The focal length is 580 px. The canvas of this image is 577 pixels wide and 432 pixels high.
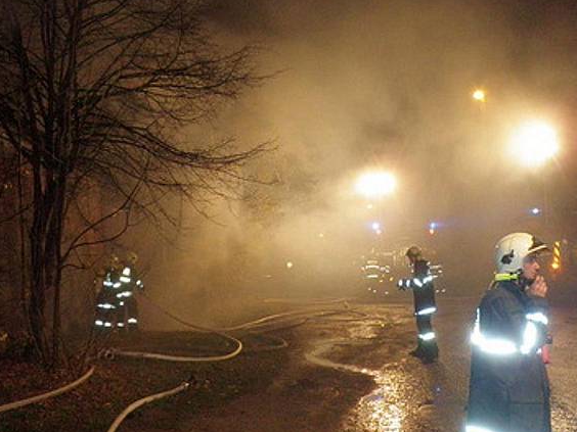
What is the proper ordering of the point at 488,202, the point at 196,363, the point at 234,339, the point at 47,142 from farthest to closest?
the point at 488,202, the point at 234,339, the point at 196,363, the point at 47,142

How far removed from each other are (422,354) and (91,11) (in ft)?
19.9

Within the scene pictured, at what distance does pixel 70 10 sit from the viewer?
613 cm

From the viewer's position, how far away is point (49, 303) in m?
7.81

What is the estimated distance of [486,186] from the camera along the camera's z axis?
30535mm

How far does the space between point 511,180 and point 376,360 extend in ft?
82.4

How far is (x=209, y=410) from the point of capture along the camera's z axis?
566 cm

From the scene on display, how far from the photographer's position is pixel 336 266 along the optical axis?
83.0ft

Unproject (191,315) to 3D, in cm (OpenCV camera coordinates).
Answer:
(-240, 245, 1438)

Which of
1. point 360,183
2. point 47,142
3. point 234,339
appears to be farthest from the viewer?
point 360,183

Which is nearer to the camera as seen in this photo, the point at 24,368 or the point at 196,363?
the point at 24,368

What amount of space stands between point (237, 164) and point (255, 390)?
2.70 m

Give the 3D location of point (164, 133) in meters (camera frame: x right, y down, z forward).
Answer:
(-2.02, -1.35, 9.30)

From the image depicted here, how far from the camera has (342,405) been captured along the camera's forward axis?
5.94 metres

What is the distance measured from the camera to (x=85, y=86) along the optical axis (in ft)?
21.7

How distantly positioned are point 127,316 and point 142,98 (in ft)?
14.8

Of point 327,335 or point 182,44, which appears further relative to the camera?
point 327,335

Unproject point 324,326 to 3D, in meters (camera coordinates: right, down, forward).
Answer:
(0.69, 2.11, 11.25)

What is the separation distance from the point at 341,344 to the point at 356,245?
632 inches

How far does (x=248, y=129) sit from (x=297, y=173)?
186 inches

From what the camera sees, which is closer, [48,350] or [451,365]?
[48,350]

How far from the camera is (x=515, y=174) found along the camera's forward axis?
3008 centimetres

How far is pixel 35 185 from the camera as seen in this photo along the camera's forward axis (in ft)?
20.2
